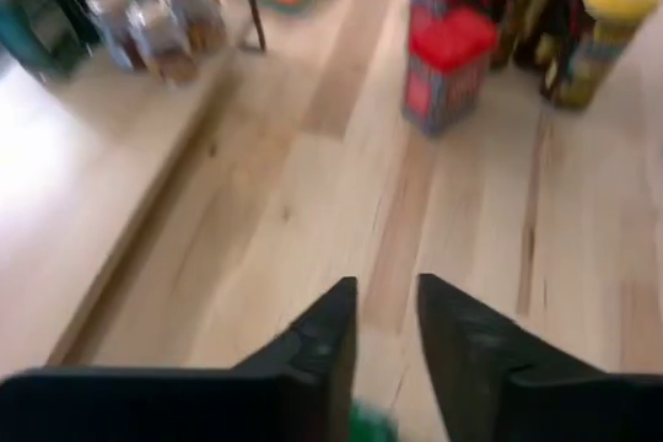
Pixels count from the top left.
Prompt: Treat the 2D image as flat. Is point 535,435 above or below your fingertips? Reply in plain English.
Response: In the 2D image, point 535,435 is below the fingertips.

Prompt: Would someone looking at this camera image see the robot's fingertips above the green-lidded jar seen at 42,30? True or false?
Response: False.

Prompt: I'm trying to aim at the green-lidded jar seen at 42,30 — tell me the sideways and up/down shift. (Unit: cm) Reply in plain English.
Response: The alignment correction needed for the green-lidded jar seen at 42,30 in the gripper's own frame is 25.4cm left and 9.4cm up.

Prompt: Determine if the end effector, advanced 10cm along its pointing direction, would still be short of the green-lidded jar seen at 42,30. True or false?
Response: True.

